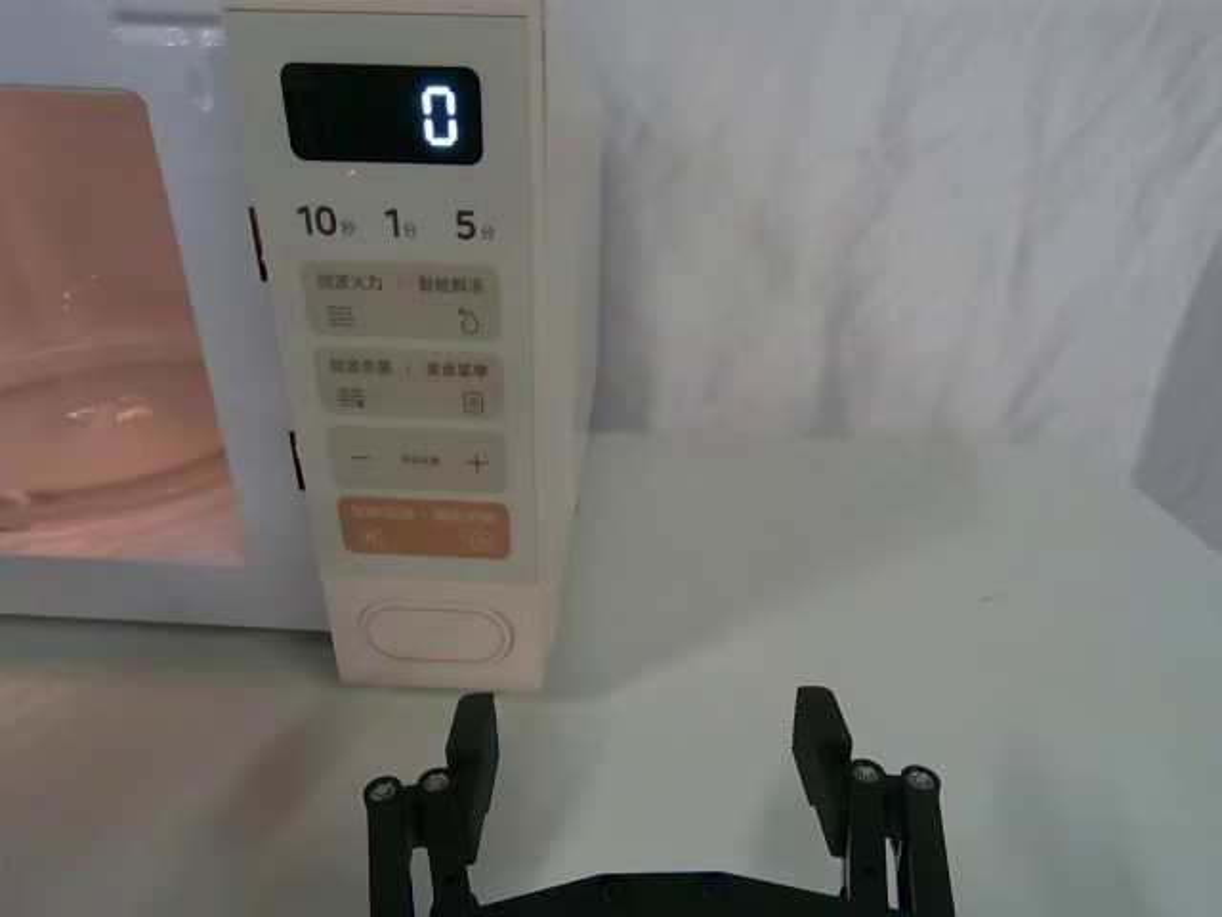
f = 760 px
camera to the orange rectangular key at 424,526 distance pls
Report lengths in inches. 10.2in
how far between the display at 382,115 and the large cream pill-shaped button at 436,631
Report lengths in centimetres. 17.5cm
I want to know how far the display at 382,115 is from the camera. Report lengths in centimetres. 20.0cm
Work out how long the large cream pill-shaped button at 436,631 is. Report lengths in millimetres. 58mm
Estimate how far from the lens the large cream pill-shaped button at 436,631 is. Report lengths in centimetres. 28.1cm
